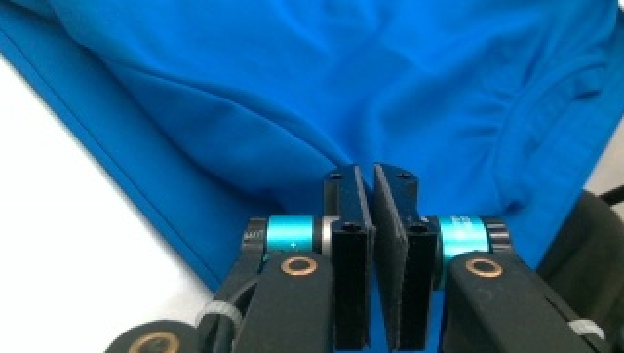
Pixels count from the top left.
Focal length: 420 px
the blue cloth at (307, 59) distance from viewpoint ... 17.9 centimeters
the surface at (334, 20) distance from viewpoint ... 19.3 centimeters
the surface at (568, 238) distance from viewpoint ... 32.6 centimeters
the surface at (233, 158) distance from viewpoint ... 12.7 centimeters
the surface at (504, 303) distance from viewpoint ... 6.3 centimeters
